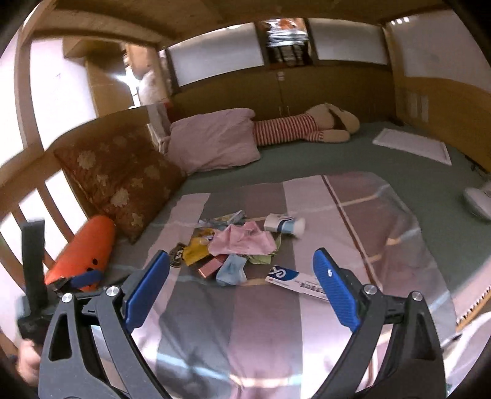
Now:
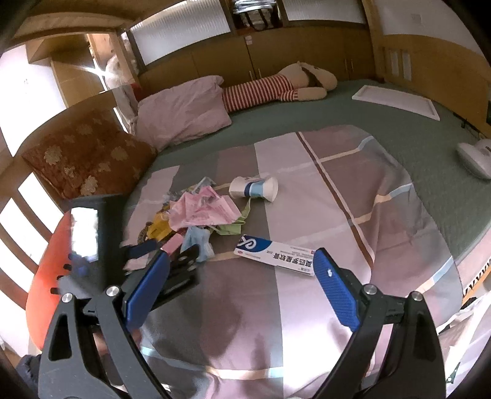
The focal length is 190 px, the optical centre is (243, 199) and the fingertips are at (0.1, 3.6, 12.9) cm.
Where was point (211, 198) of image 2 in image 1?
[253, 232]
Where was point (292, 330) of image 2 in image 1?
[311, 345]
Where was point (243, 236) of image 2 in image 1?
[274, 266]
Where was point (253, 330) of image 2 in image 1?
[277, 344]
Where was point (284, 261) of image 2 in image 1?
[309, 290]
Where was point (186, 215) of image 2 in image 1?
[229, 243]
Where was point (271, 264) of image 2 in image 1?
[297, 291]
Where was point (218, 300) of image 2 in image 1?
[248, 319]
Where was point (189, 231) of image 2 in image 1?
[230, 258]
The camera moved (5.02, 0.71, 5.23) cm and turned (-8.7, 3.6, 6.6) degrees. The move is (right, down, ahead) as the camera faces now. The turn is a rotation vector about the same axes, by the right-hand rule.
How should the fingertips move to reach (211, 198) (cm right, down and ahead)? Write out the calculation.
Match in image 1: (253, 232)
Lens distortion: small
With the camera's turn undone = (253, 232) rotated by (8.7, -3.6, -6.6) degrees = (243, 202)
Shift in x = 243 - 211 = 32 px
Pixels from centre = 243 - 243 = 0 px
Depth = (focal length × move right - pixels from centre × move ahead) / shift = (190 × 5.02 - 0 × 5.23) / 32 = (953.8 - 0) / 32 = 953.8 / 32 = 29.8 cm
Right of the camera = (x - centre x) × depth / focal length = (211 - 243) × 29.8 / 190 = -5.0 cm
Down from the camera = (y - centre y) × depth / focal length = (198 - 199) × 29.8 / 190 = -0.2 cm
From the fingertips = (right, down, depth) - fingertips = (-5.0, -0.2, 29.8) - (0.1, 3.6, 12.9) = (-5.1, -3.8, 16.9) cm
Between the fingers? no
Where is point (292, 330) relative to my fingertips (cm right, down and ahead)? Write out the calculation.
Match in image 1: (311, 345)
Lens distortion: too large to triangulate
Estimated depth ≈ 20.3 cm
Right of the camera ≈ 6.6 cm
Down from the camera ≈ 17.5 cm
From the fingertips = (right, down, depth) - fingertips = (6.6, 17.5, 20.3) - (0.1, 3.6, 12.9) = (6.5, 13.9, 7.4) cm
Between the fingers? no
